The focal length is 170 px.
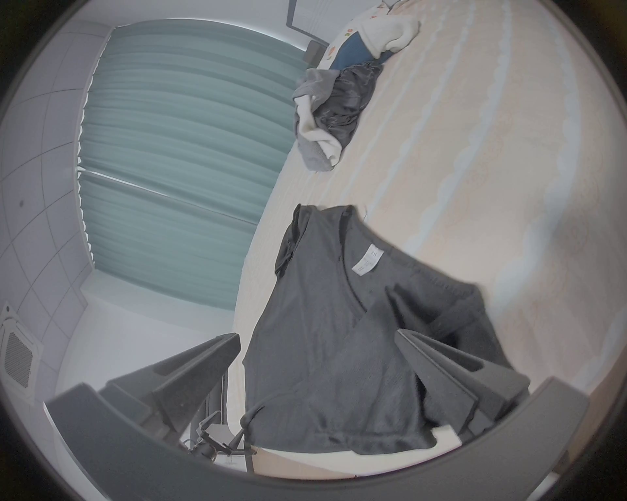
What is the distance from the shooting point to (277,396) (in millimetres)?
252

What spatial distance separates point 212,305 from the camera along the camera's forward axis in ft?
7.629

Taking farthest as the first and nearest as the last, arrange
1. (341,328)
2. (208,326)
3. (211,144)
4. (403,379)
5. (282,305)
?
(208,326) > (211,144) > (282,305) > (341,328) > (403,379)

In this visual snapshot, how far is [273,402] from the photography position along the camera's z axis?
0.257m

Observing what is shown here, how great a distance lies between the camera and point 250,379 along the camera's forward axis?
42.3cm

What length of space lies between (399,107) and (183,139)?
5.865 feet

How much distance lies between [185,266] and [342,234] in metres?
2.324

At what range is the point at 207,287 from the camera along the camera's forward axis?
83.25 inches

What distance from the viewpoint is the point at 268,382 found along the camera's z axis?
0.303 m

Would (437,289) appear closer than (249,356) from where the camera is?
Yes

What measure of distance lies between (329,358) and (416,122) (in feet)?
0.964

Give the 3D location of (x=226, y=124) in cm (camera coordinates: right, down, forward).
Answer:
(-76.4, -111.3, 116.8)

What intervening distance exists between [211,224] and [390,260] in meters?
1.916

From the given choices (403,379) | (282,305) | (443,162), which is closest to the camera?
(403,379)

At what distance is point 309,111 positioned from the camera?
269 mm

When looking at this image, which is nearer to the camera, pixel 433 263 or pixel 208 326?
pixel 433 263

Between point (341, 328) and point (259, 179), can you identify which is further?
point (259, 179)

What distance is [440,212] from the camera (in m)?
0.113

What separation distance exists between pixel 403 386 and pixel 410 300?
2.50 inches

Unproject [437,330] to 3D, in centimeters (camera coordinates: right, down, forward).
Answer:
(8.0, 5.1, 8.7)

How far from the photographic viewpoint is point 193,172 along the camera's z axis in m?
1.312

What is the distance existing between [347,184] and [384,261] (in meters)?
0.159

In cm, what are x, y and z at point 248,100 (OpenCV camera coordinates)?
(-56.2, -129.7, 110.3)
